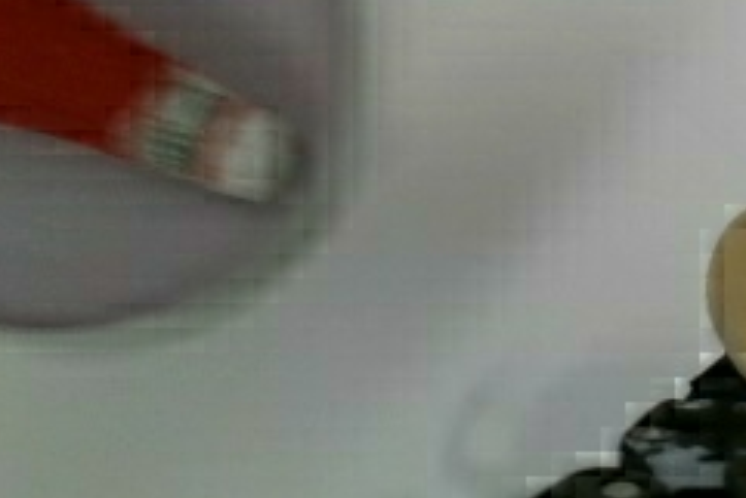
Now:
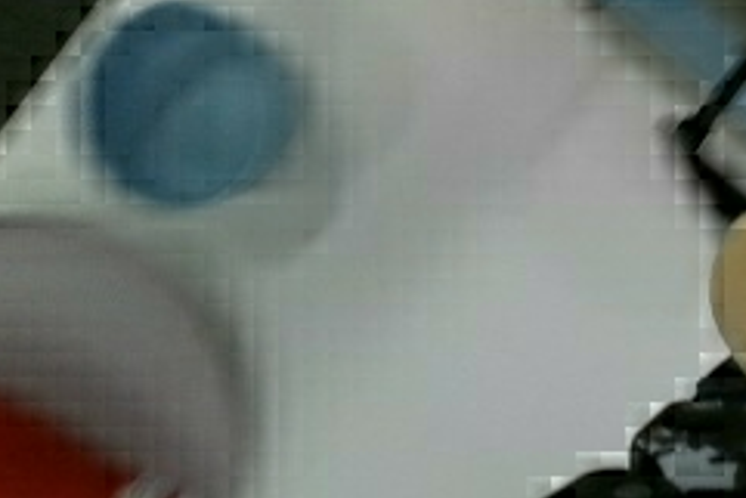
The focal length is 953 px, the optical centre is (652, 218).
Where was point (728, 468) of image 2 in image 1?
on the gripper
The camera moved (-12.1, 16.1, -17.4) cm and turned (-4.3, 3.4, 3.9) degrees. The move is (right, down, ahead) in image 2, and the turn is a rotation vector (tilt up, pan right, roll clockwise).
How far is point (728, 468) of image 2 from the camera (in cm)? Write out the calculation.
In image 1: it moves with the camera, so can't triangulate
Depth ≈ 11.3 cm
